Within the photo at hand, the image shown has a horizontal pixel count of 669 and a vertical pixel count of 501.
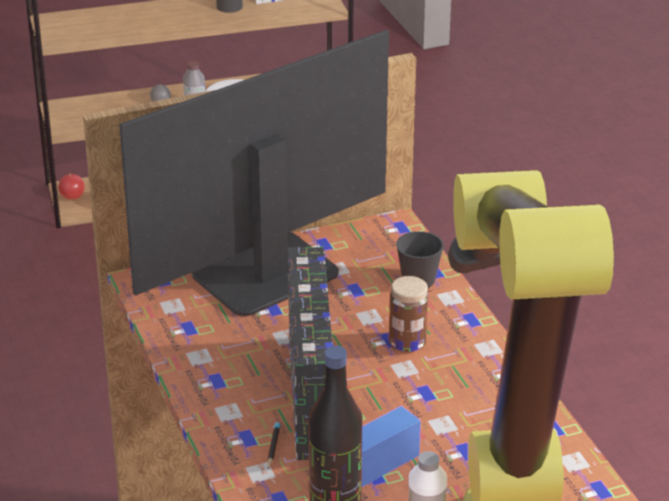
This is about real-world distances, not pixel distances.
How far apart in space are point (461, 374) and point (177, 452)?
76.8 centimetres

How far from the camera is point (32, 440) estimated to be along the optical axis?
155.74 inches

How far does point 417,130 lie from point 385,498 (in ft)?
8.62

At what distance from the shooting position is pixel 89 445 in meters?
3.94

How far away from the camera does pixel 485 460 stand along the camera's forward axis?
2.42 m

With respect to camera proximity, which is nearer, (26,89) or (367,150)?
(367,150)

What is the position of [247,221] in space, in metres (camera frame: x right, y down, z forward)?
(-0.148, -0.049, 2.949)

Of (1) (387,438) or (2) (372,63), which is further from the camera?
(2) (372,63)

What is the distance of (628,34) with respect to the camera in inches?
220.17

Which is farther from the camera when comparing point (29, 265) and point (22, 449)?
point (29, 265)

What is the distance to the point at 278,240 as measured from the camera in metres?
2.98

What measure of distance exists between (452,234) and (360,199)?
1.57 m

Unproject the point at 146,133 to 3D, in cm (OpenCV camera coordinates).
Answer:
(-29.4, -18.4, 272.2)

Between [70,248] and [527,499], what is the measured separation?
2384 millimetres

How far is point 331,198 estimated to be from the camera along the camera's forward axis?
3.05 m

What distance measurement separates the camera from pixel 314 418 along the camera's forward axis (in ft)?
7.94

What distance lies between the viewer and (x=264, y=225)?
2.94 metres
